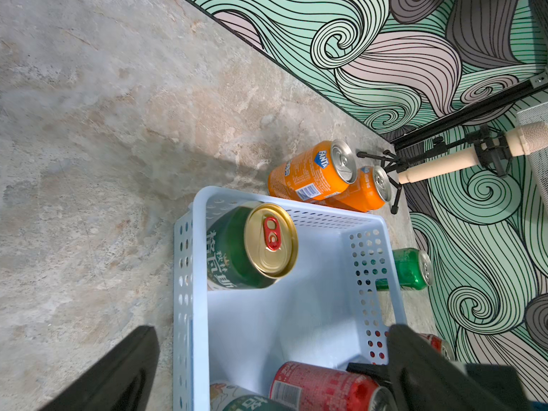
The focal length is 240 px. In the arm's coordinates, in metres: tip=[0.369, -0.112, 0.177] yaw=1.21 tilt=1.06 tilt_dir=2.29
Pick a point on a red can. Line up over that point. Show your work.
Red can: at (323, 386)
Going straight down, the gripper lands at: (148, 323)
Offset right in the picture ≈ 0.140 m
Offset up in the picture ≈ -0.051 m
Picture right, in the arm's axes = (cos(yaw), sin(yaw)) = (cos(1.21), sin(1.21)) = (0.353, 0.936)
Picture up, in the arm's axes = (-sin(yaw), cos(yaw)) = (-0.936, 0.353)
Move = offset right × picture right + offset up × picture up = 0.140 × (0.353, 0.936) + (-0.051) × (-0.936, 0.353) = (0.097, 0.113) m
Target = tip + move = (0.369, -0.112) + (0.097, 0.113) = (0.466, 0.001) m
Distance to move = √(0.097² + 0.113²) = 0.149 m
Lined up to begin with (within 0.02 m)? 0.149 ≥ 0.02, so no
